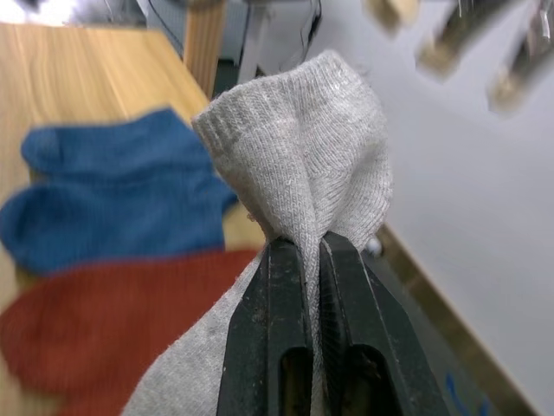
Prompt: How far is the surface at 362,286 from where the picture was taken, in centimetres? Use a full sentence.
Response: The distance from the camera to the surface at 362,286 is 7.0 centimetres.

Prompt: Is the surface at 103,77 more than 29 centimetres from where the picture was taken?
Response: Yes.

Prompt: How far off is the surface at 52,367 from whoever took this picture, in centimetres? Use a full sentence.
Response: The camera depth at the surface at 52,367 is 17.1 centimetres.

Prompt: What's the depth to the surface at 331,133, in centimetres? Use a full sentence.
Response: The camera is separated from the surface at 331,133 by 10.2 centimetres.

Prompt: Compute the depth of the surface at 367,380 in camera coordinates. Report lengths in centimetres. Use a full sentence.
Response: Measured from the camera, the surface at 367,380 is 6.1 centimetres away.

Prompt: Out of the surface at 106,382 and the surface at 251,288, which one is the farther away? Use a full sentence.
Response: Between the surface at 251,288 and the surface at 106,382, the one that lies farther from the camera is the surface at 106,382.

